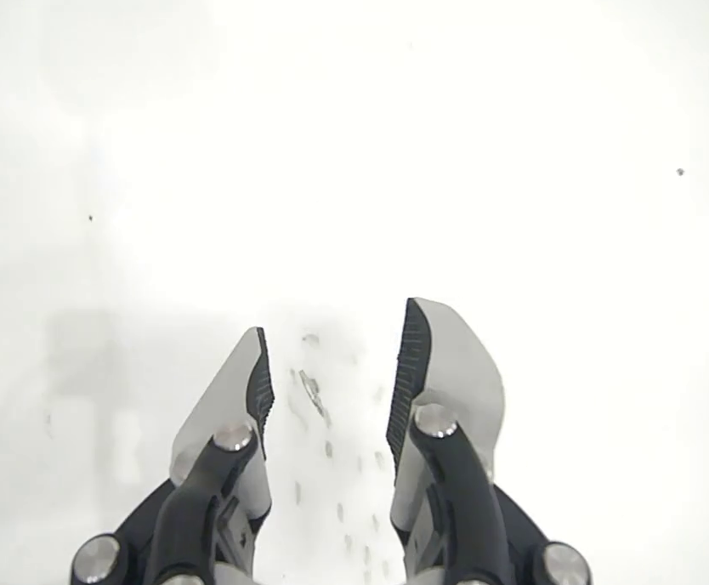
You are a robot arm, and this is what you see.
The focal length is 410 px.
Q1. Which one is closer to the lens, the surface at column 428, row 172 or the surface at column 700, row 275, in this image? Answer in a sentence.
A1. Between the surface at column 428, row 172 and the surface at column 700, row 275, the one closer to the camera is the surface at column 428, row 172.

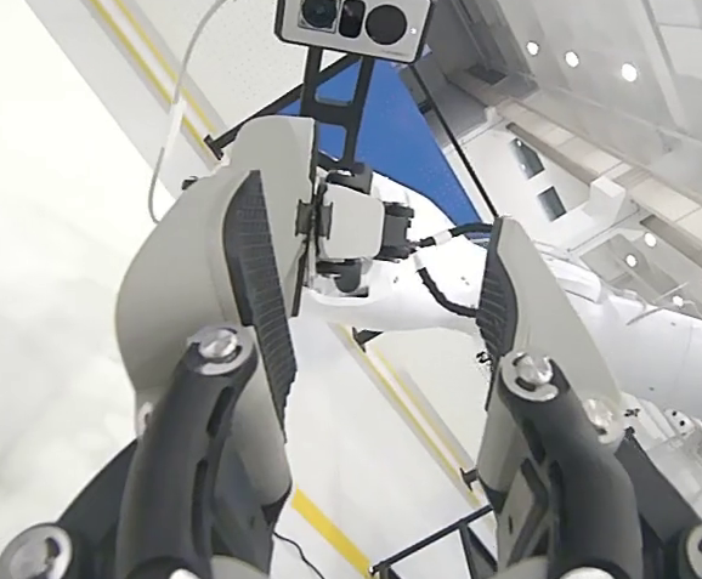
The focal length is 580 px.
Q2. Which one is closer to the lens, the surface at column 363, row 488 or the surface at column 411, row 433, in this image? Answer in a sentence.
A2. Between the surface at column 363, row 488 and the surface at column 411, row 433, the one closer to the camera is the surface at column 363, row 488.

